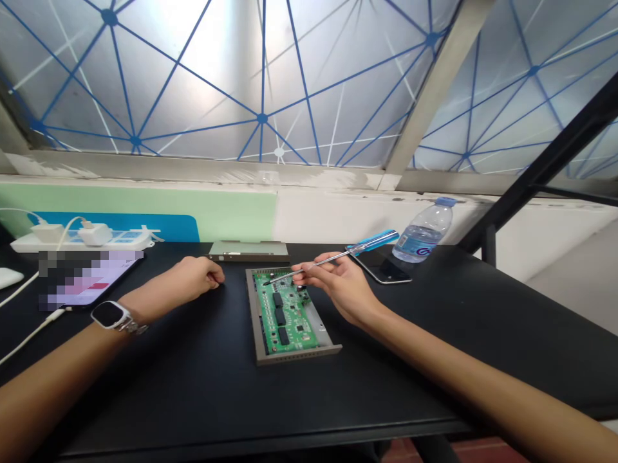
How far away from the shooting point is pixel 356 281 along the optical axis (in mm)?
282

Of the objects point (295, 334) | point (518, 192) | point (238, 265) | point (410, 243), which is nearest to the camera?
point (295, 334)

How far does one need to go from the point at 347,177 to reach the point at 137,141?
0.481 m

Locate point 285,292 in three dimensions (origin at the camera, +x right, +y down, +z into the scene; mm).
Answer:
(-42, 135, 342)

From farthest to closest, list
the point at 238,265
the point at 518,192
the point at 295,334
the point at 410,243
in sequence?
the point at 518,192, the point at 410,243, the point at 238,265, the point at 295,334

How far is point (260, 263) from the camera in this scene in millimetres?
409

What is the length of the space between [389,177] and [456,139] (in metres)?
0.220

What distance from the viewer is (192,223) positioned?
1.455ft

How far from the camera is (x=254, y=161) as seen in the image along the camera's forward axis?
45.6cm

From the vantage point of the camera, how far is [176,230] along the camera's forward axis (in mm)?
444

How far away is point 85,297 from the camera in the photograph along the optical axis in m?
0.257

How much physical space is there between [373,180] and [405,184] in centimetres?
16.6

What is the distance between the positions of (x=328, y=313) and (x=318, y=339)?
56 mm

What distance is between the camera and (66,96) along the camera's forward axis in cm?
28.7

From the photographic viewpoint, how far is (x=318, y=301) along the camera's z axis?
1.130 feet

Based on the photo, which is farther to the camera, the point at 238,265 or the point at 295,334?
the point at 238,265

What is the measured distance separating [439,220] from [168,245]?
0.603 meters

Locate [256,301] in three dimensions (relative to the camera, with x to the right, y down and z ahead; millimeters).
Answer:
(-78, 136, 292)

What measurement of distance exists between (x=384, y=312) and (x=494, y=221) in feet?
1.747

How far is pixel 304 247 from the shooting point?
1.754ft

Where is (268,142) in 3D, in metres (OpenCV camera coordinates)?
(-0.092, -0.262, 0.436)
